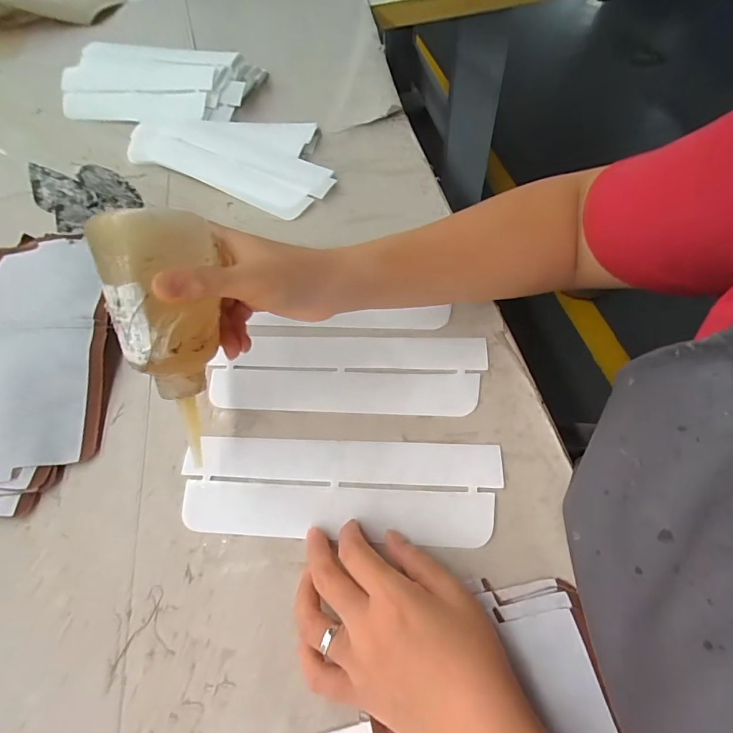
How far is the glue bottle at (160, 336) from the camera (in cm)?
26.2
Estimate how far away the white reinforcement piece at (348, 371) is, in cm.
35.0
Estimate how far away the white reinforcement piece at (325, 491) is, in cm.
30.4
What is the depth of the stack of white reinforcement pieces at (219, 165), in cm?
50.4
